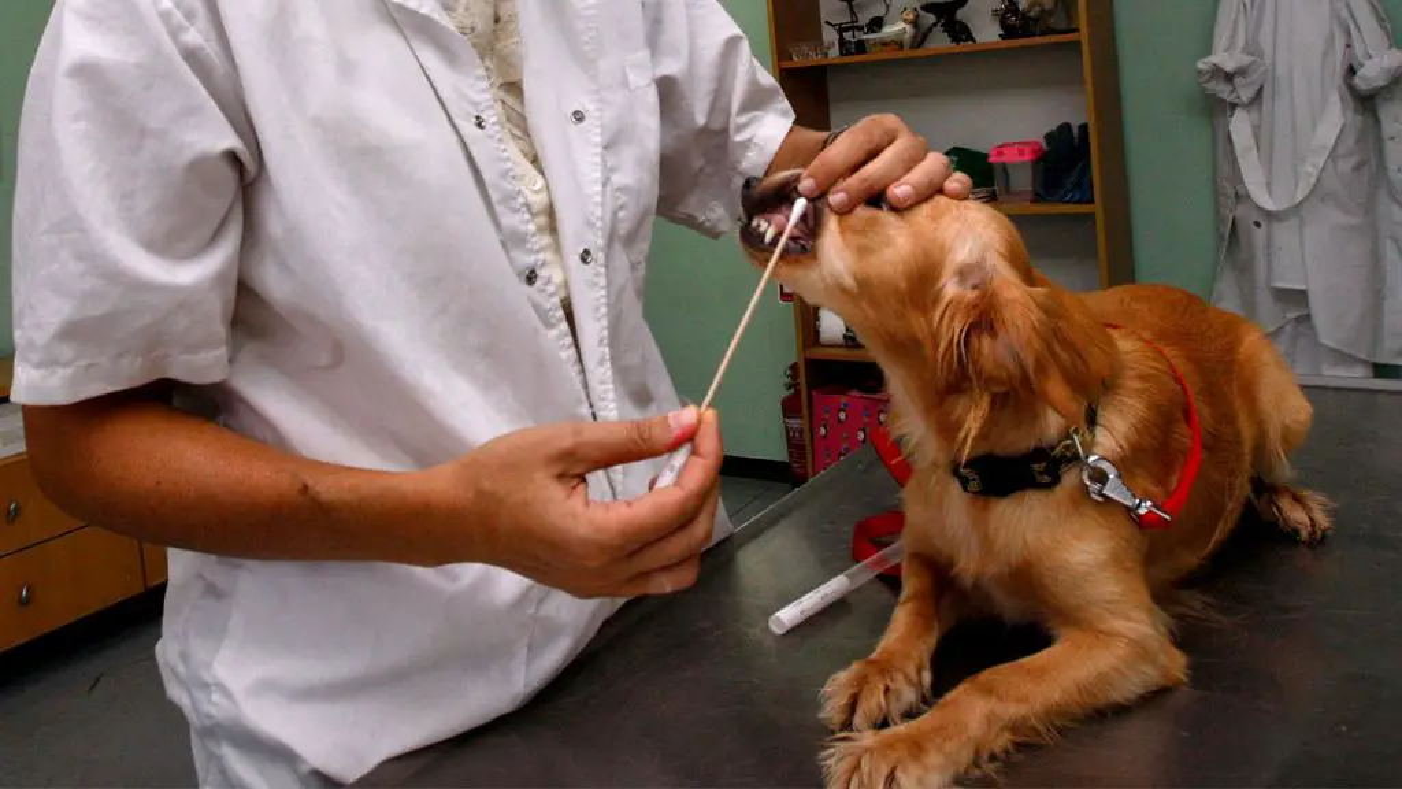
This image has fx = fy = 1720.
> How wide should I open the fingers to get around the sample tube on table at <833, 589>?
approx. 1.3 centimeters
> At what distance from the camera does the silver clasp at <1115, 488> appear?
approx. 98.4 centimeters
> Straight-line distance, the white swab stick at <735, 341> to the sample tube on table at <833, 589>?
approx. 27.0 centimeters
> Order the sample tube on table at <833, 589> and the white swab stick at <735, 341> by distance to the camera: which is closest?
the white swab stick
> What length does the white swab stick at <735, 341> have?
approx. 16.8 centimeters
